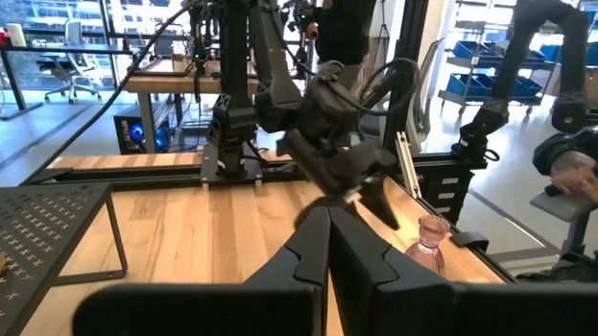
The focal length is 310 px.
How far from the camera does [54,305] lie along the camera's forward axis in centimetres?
38.2

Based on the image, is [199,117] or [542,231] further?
[199,117]

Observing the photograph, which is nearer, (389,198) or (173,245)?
(173,245)

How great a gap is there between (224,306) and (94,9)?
4.851 meters

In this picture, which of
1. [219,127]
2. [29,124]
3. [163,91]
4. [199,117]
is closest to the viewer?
[219,127]

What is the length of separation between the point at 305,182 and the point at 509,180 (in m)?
2.940

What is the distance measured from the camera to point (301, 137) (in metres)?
0.422

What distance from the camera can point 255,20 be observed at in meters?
0.481

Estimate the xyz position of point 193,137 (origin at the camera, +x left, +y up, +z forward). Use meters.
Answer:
(0.962, 0.275, 2.835)

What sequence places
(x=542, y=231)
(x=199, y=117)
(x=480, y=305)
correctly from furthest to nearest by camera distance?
(x=199, y=117) → (x=542, y=231) → (x=480, y=305)

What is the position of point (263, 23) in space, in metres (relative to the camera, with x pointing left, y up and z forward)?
(0.055, 0.222, 0.476)

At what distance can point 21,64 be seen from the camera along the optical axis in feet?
12.662

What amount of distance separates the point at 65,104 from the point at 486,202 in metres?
5.208

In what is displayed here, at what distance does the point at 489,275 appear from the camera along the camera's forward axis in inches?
18.42

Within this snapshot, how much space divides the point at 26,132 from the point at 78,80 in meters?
1.226

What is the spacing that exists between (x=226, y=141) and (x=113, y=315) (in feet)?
2.061

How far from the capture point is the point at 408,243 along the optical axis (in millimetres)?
532

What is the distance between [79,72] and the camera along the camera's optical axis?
13.355 ft

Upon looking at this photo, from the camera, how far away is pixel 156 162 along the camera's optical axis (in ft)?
2.512

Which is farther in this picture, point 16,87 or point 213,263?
point 16,87

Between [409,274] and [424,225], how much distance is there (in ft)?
1.280

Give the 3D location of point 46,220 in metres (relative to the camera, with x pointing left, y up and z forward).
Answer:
(0.246, -0.051, 0.300)

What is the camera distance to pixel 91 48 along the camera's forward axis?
12.520 feet
